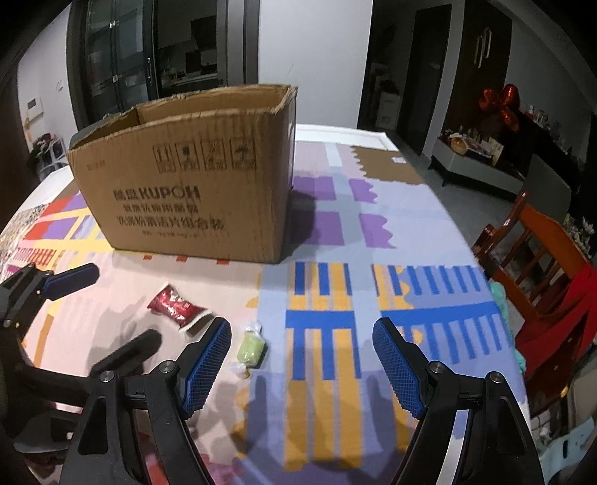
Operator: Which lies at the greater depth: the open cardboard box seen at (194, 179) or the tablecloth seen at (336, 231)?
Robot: the tablecloth
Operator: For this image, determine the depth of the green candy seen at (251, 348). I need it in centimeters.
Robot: 16.6 cm
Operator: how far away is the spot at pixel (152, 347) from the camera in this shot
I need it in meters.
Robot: 0.109 m
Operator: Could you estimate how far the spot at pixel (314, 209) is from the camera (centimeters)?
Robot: 29.7 cm
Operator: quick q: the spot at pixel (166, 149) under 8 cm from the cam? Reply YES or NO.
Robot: NO
